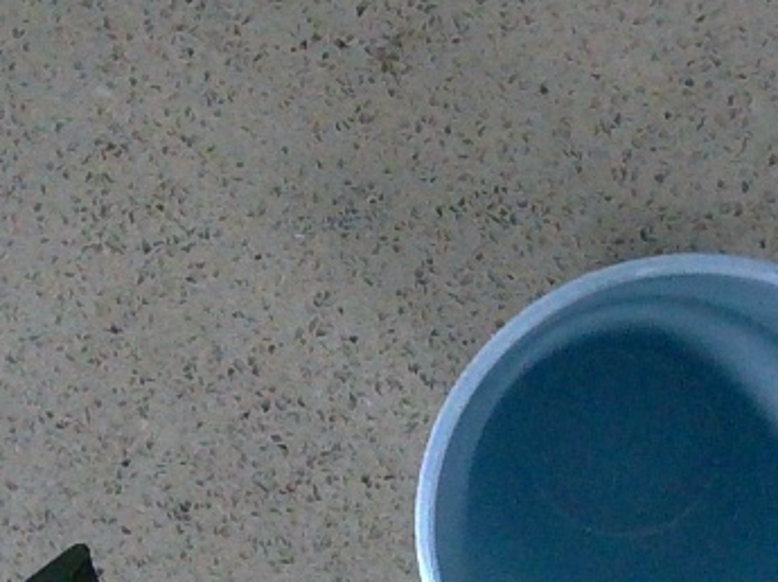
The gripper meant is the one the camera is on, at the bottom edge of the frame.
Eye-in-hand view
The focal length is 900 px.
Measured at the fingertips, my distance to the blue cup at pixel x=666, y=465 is 0.137 m.
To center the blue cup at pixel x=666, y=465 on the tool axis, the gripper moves 0.063 m to the right and 0.059 m down.
